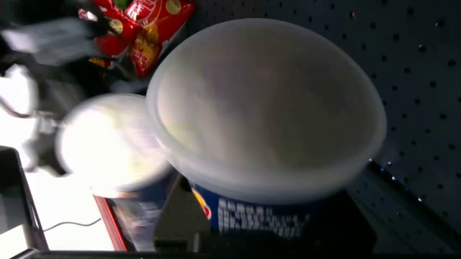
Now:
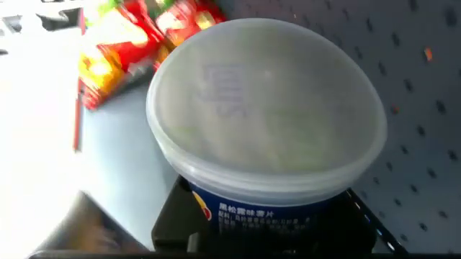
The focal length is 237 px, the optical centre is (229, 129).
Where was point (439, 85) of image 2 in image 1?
[362, 33]
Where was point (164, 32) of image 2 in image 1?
[137, 21]
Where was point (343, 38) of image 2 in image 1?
[299, 9]
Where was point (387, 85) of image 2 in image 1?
[333, 38]
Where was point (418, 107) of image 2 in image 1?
[353, 49]
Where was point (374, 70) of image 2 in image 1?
[323, 29]
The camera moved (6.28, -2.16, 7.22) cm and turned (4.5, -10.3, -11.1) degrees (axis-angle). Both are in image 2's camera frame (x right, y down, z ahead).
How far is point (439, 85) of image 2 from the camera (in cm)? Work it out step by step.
In image 1: (362, 33)
Lens distortion: small
Without the rotation = (362, 33) rotated by (-4.5, 10.3, 11.1) degrees = (437, 77)
Parallax in y = 77 - 85 = -8 px, too small to triangulate
Depth by eye ≈ 14.9 cm
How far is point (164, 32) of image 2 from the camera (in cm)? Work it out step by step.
In image 1: (137, 21)
Lens distortion: small
Without the rotation = (137, 21) rotated by (-4.5, 10.3, 11.1) degrees = (204, 36)
Parallax in x = 204 - 164 = 40 px
Pixels from centre = 204 - 229 = -25 px
Depth = (focal length · move right - pixels from centre · move ahead) / parallax = (237 · 6.28 - (-25) · 7.22) / 40 = (1488.36 - (-180.5)) / 40 = 1668.86 / 40 = 41.7 cm
